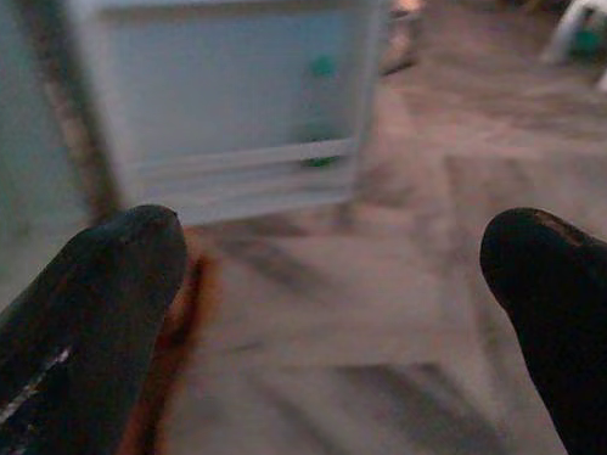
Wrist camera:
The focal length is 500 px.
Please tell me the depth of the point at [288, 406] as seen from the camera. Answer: 884 mm.
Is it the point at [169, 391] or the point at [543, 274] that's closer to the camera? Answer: The point at [543, 274].
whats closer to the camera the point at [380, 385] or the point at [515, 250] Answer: The point at [515, 250].
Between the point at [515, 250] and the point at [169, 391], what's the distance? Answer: 821 mm.
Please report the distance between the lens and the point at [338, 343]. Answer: 960 mm.
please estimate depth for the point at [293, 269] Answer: 1069 mm.
